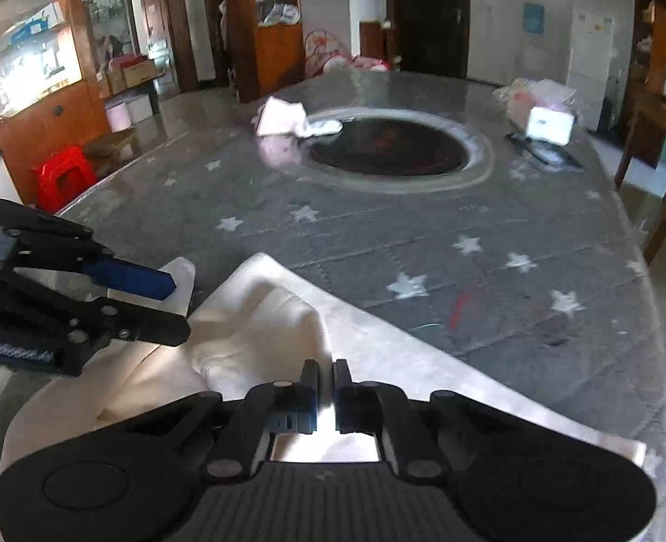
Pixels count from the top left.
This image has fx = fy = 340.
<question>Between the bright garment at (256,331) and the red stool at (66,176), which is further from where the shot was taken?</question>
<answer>the red stool</answer>
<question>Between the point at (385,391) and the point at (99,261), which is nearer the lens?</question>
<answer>the point at (385,391)</answer>
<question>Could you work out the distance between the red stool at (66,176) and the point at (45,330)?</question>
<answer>around 185.8 cm</answer>
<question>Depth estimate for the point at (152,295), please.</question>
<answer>around 19.7 cm</answer>
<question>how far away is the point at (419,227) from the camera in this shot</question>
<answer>around 28.0 cm</answer>
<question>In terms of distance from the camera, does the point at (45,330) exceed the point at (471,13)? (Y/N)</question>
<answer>N</answer>
